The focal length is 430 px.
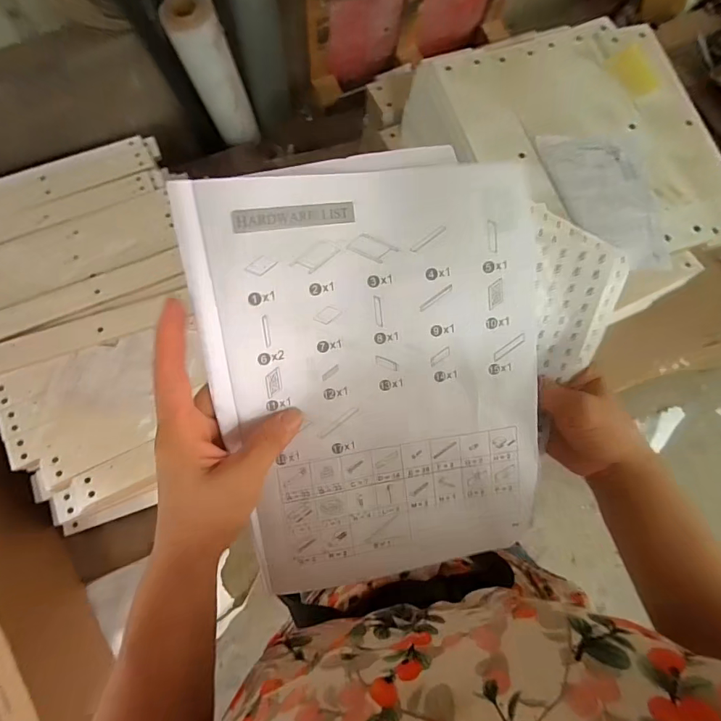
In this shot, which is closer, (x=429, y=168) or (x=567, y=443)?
(x=429, y=168)

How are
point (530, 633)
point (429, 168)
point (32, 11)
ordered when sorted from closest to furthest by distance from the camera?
point (530, 633)
point (429, 168)
point (32, 11)

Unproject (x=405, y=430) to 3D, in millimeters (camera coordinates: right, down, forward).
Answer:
(32, 49, 299)

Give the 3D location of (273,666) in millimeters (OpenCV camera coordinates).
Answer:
(-51, 178, 247)

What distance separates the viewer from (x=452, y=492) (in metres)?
0.31

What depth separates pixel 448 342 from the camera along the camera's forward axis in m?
0.29

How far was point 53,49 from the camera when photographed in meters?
1.41

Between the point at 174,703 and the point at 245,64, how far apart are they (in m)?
1.81

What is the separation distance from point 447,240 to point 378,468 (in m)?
0.16

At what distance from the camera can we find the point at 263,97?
5.388ft

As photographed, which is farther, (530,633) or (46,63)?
(46,63)

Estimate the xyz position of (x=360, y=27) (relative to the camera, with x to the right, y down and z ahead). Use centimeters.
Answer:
(-0.1, -137.0, 174.7)

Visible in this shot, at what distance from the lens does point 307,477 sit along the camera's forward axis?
292 mm

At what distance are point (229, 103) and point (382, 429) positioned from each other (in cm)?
158.0

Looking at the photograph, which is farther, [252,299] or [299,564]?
[299,564]

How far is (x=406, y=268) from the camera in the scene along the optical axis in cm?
27.7

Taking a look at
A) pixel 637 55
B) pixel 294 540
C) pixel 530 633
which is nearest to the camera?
pixel 530 633

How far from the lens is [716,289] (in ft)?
4.79

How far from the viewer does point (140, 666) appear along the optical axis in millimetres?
243

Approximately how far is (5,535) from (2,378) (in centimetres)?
36.2

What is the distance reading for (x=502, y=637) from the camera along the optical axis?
21.6 centimetres

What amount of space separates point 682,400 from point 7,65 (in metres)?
2.57

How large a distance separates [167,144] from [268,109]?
0.43 m
